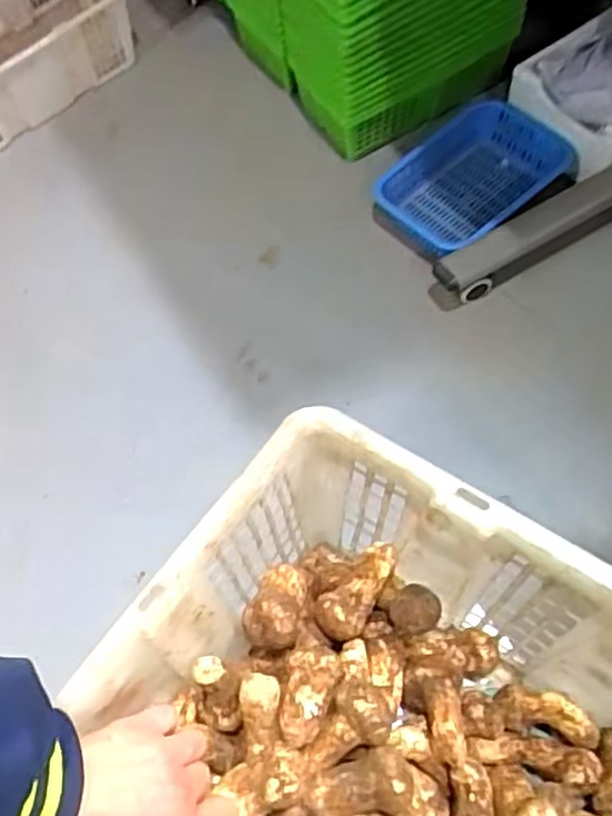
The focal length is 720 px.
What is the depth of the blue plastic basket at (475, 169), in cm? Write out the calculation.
Opposite edges: (384, 228), (544, 124)
True size ≈ 31.3 cm
Size in the image = √((544 - 384)² + (228 - 124)²) = 191 px
Depth = focal length × true size / size in the image = 720 × 31.3 / 191 = 118.0 cm
